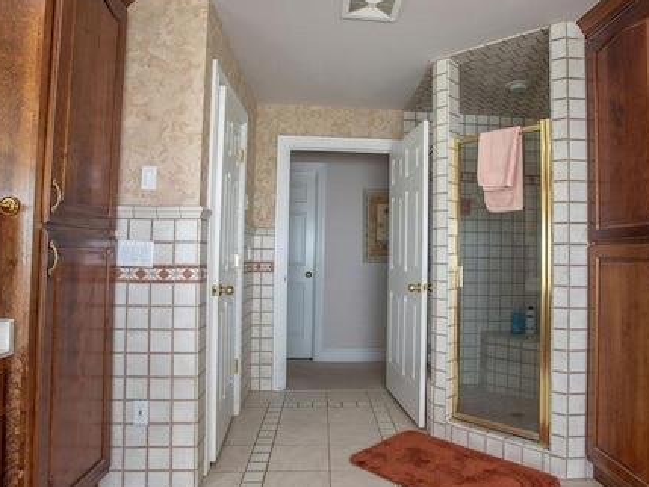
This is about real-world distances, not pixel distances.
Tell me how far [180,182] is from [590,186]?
1.91m

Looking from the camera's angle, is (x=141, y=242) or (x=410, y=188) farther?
(x=410, y=188)

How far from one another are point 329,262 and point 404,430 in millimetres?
2338

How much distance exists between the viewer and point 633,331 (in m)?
1.82

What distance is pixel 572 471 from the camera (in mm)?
2153

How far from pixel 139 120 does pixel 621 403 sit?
95.2 inches

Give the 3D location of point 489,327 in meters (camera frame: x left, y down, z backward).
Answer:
(-1.38, 0.70, -3.80)

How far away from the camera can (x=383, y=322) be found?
486 cm

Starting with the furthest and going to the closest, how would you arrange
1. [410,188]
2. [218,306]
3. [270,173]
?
[270,173], [410,188], [218,306]

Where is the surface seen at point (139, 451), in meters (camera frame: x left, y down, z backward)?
(0.79, 0.90, -2.14)

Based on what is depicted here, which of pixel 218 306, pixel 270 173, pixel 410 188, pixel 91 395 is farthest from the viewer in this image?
pixel 270 173

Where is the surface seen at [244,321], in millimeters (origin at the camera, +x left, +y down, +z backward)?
(543, 538, -3323)

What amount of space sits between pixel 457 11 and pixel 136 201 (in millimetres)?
1744

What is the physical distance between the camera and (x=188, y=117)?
7.05 ft

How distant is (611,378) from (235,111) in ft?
7.62

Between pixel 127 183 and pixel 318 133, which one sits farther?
pixel 318 133

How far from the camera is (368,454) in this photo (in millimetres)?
2461

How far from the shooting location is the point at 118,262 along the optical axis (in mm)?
2162

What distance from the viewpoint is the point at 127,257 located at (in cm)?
216

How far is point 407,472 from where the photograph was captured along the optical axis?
224 centimetres

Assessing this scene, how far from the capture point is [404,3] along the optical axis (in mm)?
2162

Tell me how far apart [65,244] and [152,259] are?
439 mm

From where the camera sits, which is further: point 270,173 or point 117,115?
point 270,173
